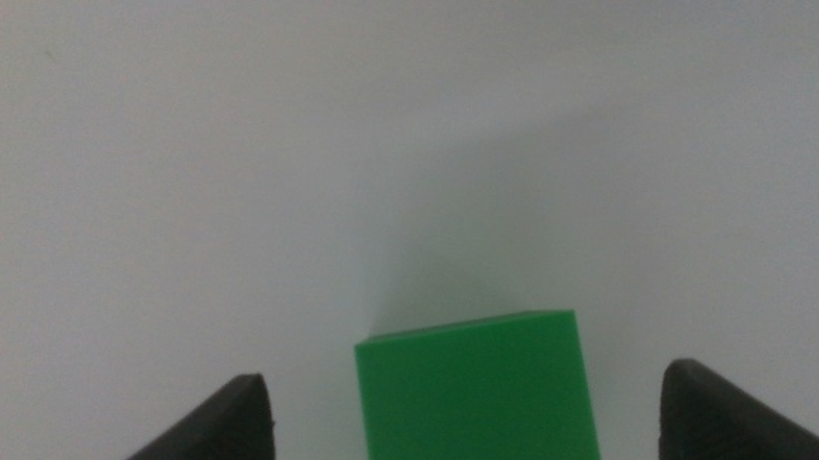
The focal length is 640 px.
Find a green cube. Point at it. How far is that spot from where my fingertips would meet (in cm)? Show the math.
Where the fingertips would meet: at (471, 420), depth ≈ 11.9 cm
Green cube: at (484, 411), depth ≈ 13.7 cm
Ahead = object depth - fingertip depth = 13.7 - 11.9 = 1.8 cm
Right of the fingertips ≈ 0.3 cm
Down from the fingertips ≈ 0.3 cm
Straight-line distance = √(ahead² + right² + down²) = √(1.8² + 0.3² + 0.3²) = 1.8 cm
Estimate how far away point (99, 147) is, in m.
0.18
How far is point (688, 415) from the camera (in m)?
0.11
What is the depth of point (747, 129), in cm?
20.0
